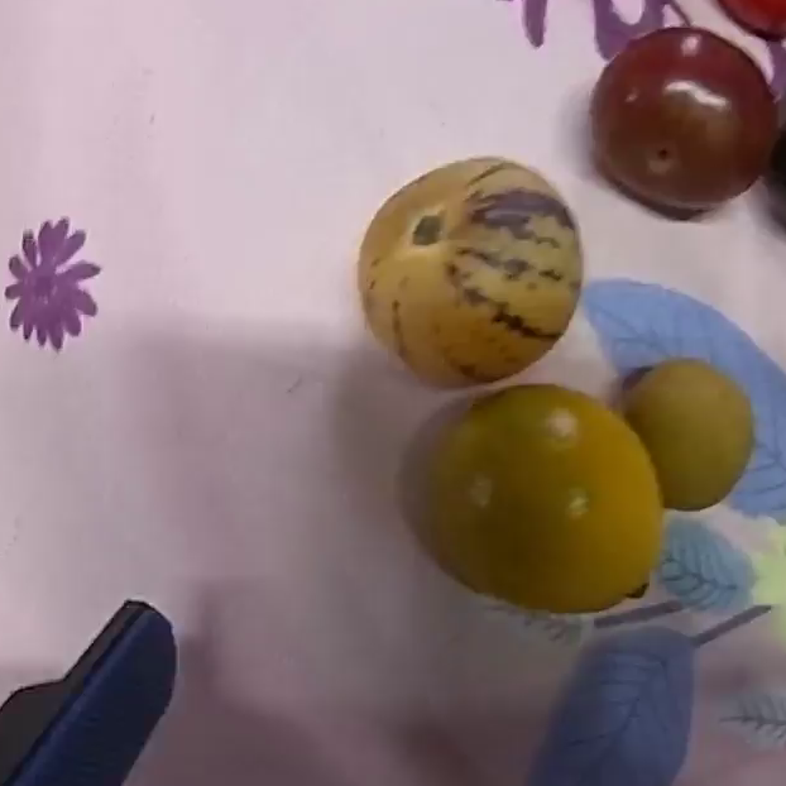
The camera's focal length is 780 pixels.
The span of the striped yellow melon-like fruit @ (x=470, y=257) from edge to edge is 4 centimeters.
